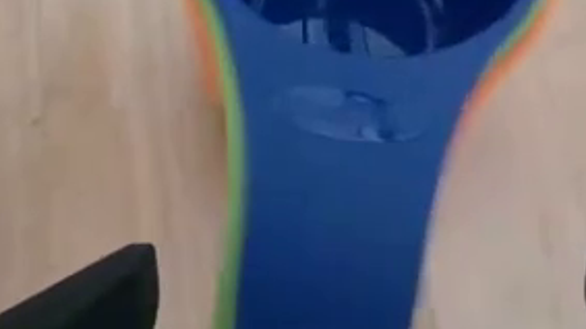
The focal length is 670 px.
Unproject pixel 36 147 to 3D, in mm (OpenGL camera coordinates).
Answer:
(-65, 4, -171)

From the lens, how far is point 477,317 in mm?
162

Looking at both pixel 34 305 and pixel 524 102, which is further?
pixel 524 102

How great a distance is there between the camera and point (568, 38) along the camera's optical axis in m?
0.196

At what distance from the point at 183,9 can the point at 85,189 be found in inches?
2.31

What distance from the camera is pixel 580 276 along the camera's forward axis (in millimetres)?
168

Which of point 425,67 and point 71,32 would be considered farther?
point 71,32

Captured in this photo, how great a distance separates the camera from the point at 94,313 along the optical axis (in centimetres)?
8.3

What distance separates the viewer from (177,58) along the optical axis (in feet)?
0.605

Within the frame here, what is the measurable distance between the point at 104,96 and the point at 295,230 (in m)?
0.090

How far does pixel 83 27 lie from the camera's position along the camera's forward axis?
186 mm

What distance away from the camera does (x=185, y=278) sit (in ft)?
0.528

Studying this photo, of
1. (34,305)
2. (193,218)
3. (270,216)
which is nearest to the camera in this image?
(34,305)

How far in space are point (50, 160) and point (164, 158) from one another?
28mm

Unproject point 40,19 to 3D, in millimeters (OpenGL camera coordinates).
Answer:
(-70, 40, -186)

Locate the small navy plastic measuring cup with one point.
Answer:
(350, 48)

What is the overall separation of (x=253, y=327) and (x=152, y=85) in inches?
3.60

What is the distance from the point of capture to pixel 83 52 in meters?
0.183
